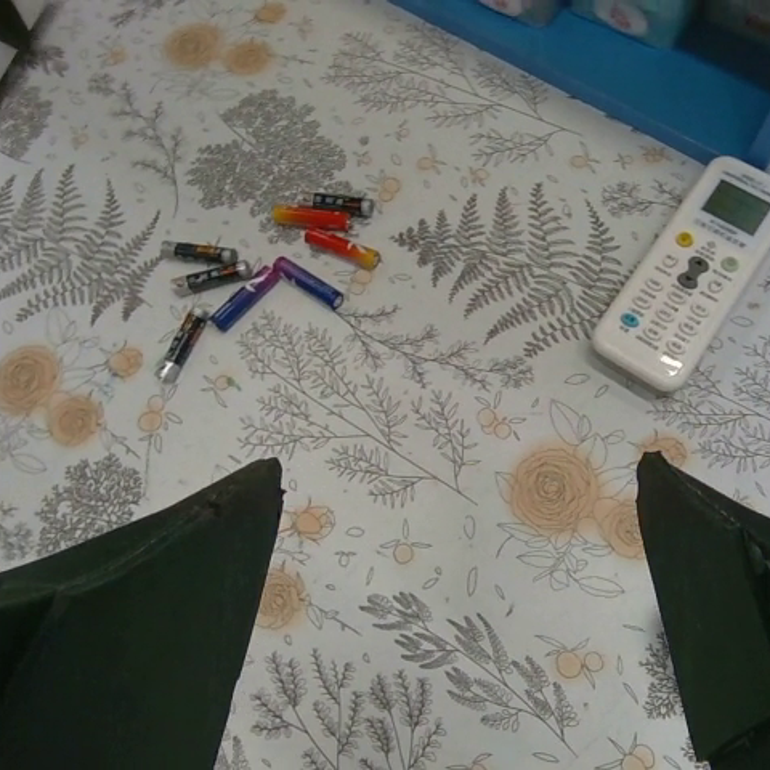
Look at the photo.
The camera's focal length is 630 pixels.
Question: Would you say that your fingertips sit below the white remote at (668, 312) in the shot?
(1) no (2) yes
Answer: 2

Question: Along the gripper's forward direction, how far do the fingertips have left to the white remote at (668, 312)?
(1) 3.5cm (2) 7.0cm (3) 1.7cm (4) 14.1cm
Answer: 4

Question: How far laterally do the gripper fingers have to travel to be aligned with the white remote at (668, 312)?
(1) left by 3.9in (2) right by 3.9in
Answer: 2

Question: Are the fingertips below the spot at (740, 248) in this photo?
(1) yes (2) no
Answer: 1

